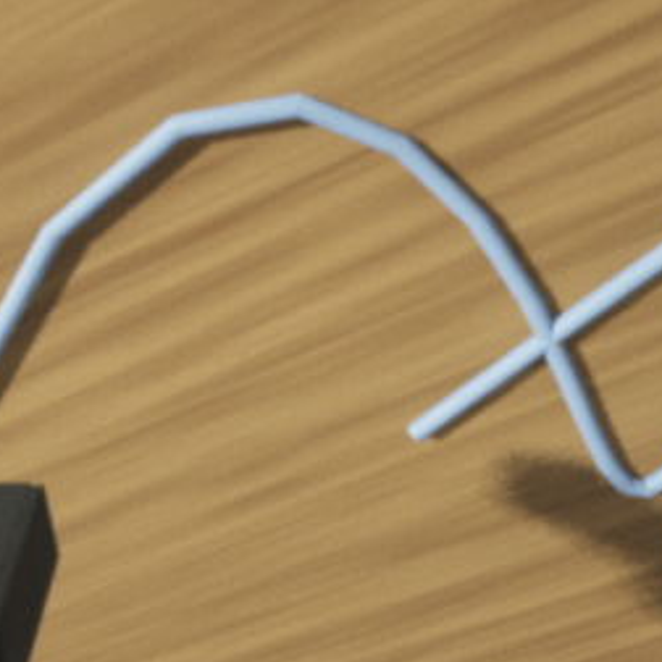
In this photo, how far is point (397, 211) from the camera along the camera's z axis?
18.0 cm

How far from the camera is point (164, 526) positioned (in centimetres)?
22.3

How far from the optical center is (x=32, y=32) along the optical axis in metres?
0.158

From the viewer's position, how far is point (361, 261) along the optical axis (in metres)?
0.186

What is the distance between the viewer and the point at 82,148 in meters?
0.170

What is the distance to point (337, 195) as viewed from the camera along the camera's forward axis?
0.178 m

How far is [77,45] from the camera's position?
16.0 centimetres

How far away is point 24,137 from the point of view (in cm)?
16.8
